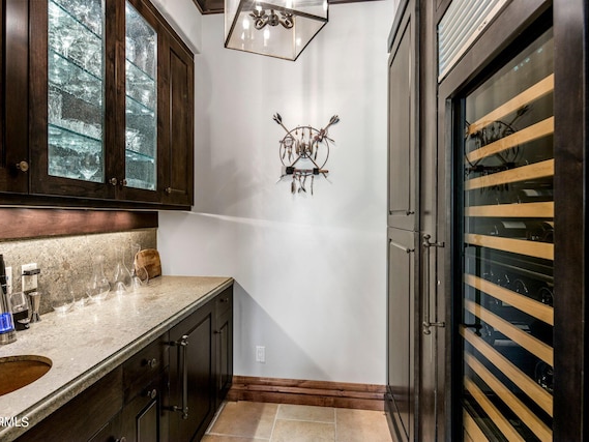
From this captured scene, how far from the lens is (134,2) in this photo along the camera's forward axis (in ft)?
6.01

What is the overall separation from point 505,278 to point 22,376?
1558 mm

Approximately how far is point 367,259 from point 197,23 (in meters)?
2.19

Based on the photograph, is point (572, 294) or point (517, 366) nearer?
point (572, 294)

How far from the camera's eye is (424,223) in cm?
159

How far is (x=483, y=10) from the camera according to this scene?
3.11ft

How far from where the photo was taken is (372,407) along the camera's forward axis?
259cm

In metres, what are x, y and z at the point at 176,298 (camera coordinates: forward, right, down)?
(2.02, -0.69, 0.45)

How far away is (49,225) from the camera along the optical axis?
5.61ft

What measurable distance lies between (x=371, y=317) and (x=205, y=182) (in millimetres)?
1639

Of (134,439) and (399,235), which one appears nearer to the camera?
(134,439)

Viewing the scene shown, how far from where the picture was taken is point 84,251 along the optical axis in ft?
6.57

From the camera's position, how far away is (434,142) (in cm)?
141

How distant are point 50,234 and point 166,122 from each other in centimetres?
96

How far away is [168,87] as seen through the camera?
2.27 m

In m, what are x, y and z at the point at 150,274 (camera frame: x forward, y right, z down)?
(2.56, -1.06, 0.40)

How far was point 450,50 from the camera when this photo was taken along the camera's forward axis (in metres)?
1.23

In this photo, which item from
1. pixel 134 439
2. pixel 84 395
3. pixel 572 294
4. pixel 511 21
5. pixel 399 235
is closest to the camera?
pixel 572 294

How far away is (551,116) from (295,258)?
2.10m

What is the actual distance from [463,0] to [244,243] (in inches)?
81.0

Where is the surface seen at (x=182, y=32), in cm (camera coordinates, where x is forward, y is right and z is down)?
(239, -77, -129)

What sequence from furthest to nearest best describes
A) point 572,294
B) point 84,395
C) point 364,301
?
point 364,301
point 84,395
point 572,294
